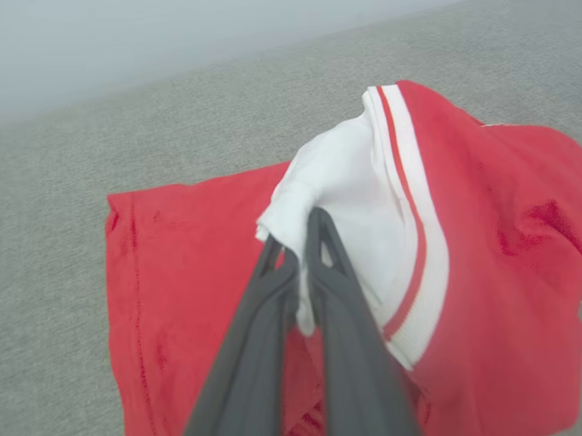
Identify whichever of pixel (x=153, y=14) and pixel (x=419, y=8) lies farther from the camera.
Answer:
pixel (x=419, y=8)
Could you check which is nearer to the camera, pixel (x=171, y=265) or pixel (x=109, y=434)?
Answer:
pixel (x=109, y=434)
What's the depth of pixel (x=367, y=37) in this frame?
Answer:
15 inches
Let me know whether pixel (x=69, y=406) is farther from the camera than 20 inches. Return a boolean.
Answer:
false
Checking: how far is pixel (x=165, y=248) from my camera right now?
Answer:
10 inches
